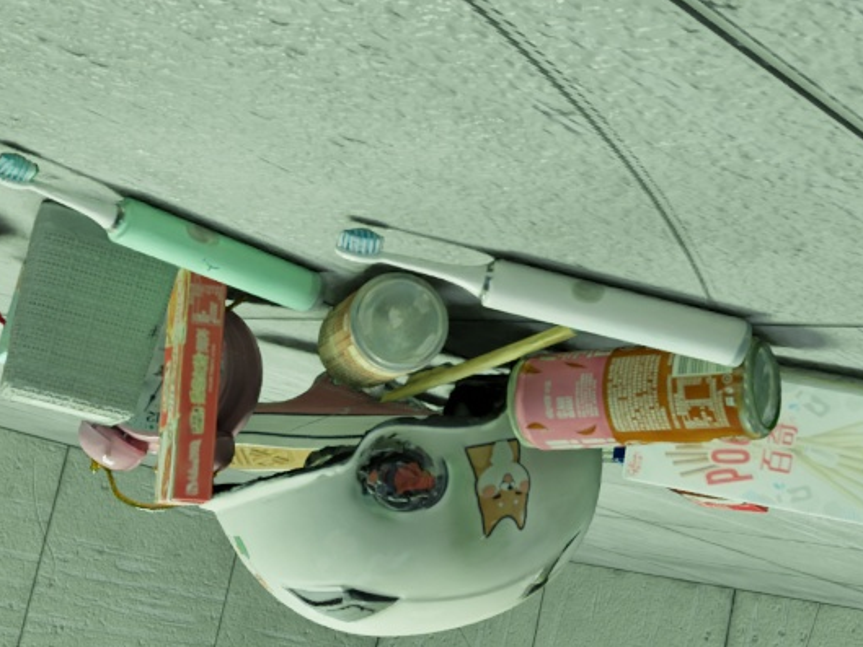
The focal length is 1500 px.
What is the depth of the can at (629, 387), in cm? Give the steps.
Edge pixels: (510, 404), (781, 387)
Physical span ≈ 15.4 cm
Apparent span = √((781 − 510)² + (404 − 387)²) = 272 px
Distance = focal length × physical span ÷ apparent span = 1500 × 15.4 ÷ 272 = 84.9 cm
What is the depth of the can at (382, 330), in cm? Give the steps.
Edge pixels: (319, 330), (448, 330)
Physical span ≈ 7.7 cm
Apparent span = 448 − 319 = 129 px
Distance = focal length × physical span ÷ apparent span = 1500 × 7.7 ÷ 129 = 89.5 cm
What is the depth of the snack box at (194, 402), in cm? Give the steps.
Edge pixels: (200, 275), (183, 504)
Physical span ≈ 14.6 cm
Apparent span = √((200 − 183)² + (504 − 275)²) = 230 px
Distance = focal length × physical span ÷ apparent span = 1500 × 14.6 ÷ 230 = 95.2 cm
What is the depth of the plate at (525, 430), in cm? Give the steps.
Edge pixels: (441, 416), (622, 439)
Physical span ≈ 15.4 cm
Apparent span = √((622 − 441)² + (439 − 416)²) = 182 px
Distance = focal length × physical span ÷ apparent span = 1500 × 15.4 ÷ 182 = 126.9 cm
